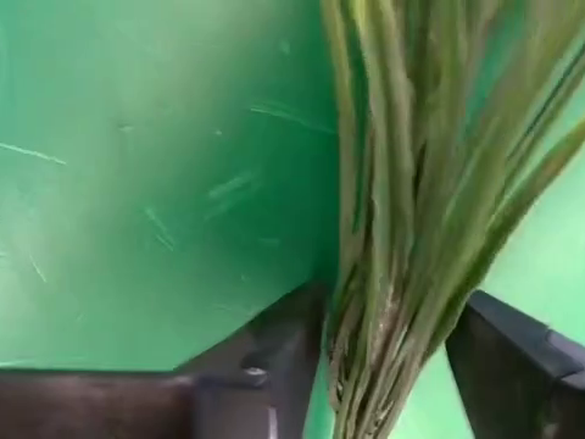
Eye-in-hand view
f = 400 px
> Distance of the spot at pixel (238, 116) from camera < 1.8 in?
no
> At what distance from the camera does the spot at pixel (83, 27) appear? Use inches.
3.5 in
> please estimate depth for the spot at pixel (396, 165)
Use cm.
8.2 cm
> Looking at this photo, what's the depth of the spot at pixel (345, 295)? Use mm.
92 mm
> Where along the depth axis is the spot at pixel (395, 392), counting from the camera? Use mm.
89 mm
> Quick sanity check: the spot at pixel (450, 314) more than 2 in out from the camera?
yes
